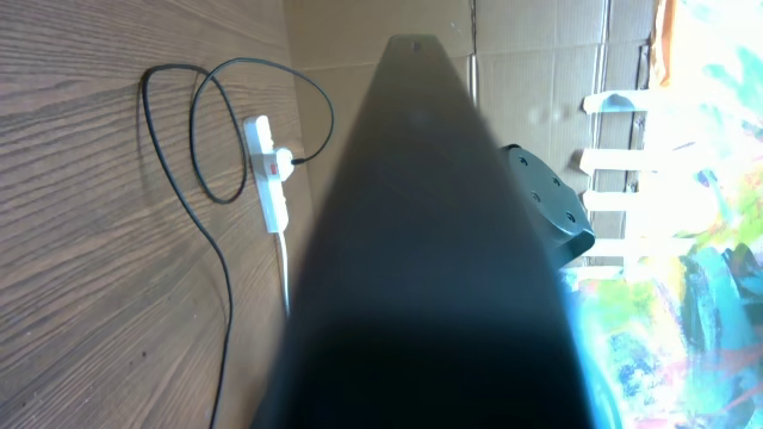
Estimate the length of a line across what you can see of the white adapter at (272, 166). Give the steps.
Actual span ≈ 20.3 cm
Endpoints: (260, 115), (287, 223)
Span in the image = √((287 − 260)² + (223 − 115)²) = 111 px
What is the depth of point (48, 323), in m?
0.268
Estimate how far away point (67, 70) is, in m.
0.298
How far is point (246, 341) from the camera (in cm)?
57.9
